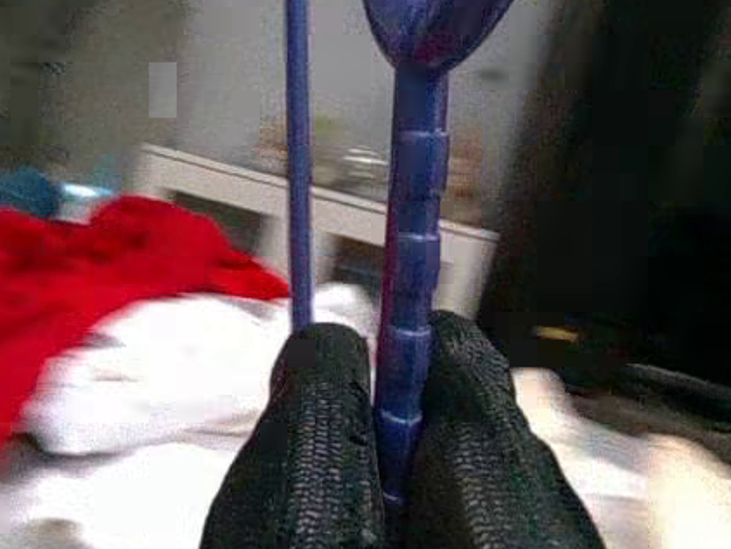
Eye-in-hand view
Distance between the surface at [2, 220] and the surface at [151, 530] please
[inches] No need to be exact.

approximately 12in

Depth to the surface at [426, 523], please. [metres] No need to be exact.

approximately 0.07m

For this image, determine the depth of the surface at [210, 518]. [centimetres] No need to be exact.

approximately 6cm

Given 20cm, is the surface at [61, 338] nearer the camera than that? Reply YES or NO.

NO

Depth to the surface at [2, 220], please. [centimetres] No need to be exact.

approximately 52cm

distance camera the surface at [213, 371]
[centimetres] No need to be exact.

approximately 41cm

